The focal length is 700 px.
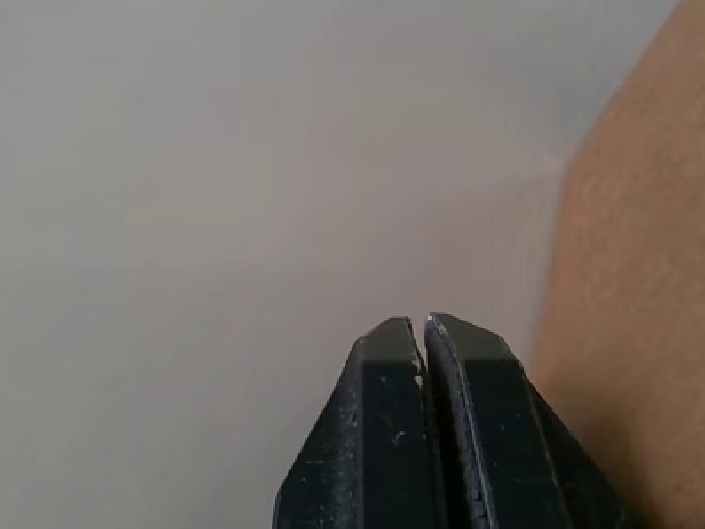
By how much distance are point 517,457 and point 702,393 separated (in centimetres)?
2.2

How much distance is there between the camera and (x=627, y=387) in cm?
8.2

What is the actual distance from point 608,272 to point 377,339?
0.044 metres

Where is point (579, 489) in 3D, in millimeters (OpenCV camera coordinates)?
(21, 20, 63)

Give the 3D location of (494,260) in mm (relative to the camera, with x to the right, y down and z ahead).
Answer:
(26, -1, 128)

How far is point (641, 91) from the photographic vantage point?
11.6 cm

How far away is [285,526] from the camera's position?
0.061 metres

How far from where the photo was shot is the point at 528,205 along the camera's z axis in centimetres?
13.6

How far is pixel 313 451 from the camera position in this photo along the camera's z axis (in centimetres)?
6.8

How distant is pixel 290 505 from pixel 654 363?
0.149 feet

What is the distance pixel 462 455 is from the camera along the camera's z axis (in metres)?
0.066

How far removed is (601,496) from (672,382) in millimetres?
20

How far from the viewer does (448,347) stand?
77 millimetres

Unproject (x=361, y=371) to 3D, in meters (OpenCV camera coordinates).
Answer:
(0.001, 0.011, 0.073)

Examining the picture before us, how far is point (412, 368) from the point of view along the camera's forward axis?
0.240ft

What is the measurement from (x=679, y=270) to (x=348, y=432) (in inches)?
1.71

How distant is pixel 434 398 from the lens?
0.074 metres

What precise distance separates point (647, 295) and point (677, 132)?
0.023 meters
